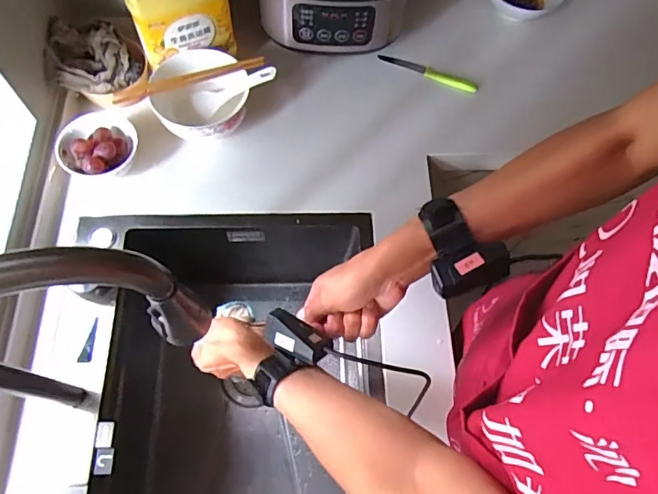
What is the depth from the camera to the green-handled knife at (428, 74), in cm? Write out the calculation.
Edges: (377, 57), (477, 90)
Physical size across the line of sight ≈ 19.3 cm
Apparent size = sqrt((477 - 377)^2 + (90 - 57)^2) = 105 px
Focal length ≈ 490 px
Distance = focal length * physical size / apparent size = 490 * 19.3 / 105 = 90.1 cm
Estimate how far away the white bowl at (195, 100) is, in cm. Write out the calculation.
Edges: (149, 96), (248, 96)
Physical size across the line of sight ≈ 16.0 cm
Apparent size = 248 - 149 = 99 px
Distance = focal length * physical size / apparent size = 490 * 16.0 / 99 = 79.2 cm
